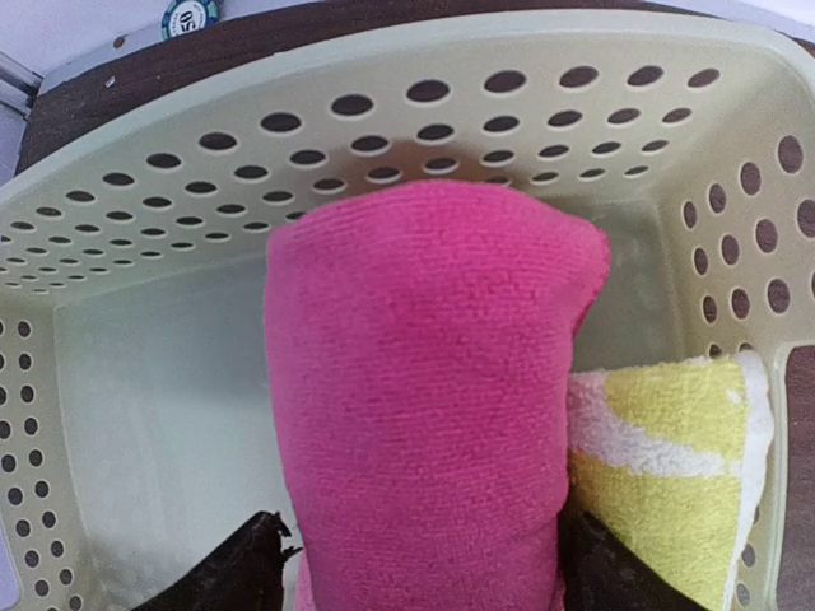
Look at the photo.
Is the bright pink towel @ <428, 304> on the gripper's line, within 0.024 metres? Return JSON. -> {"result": false}
